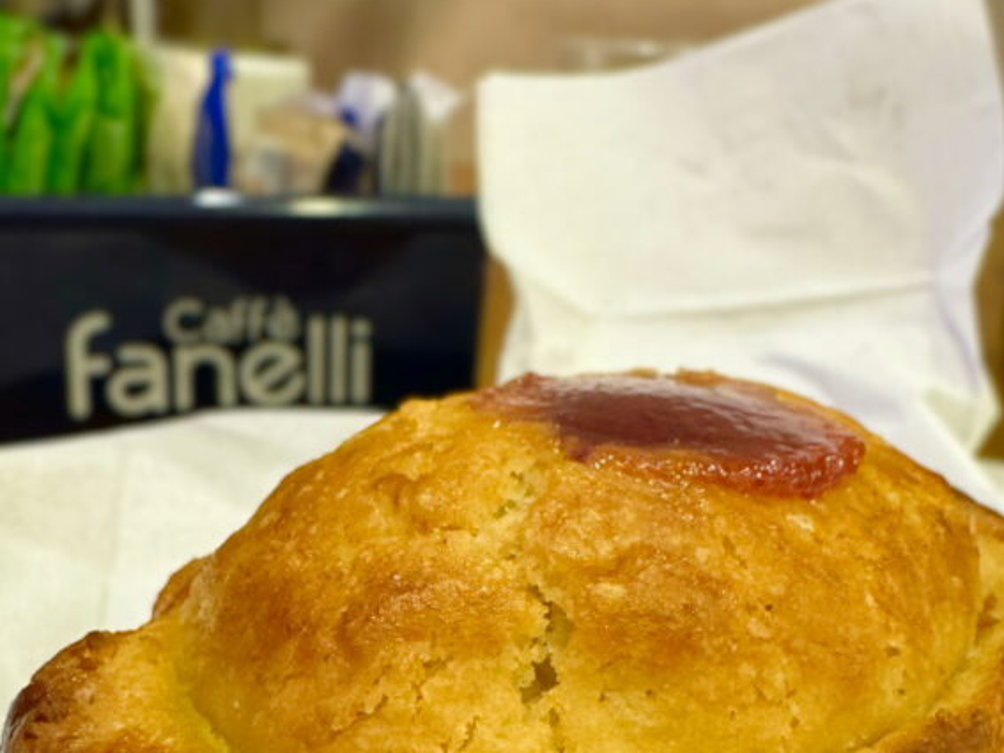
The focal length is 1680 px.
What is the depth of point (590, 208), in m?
0.251
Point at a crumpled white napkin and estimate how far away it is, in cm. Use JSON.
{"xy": [767, 208], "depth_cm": 24.9}
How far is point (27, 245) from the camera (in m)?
0.223
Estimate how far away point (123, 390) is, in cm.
23.4
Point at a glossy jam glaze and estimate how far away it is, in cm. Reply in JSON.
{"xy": [686, 427], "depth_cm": 15.7}
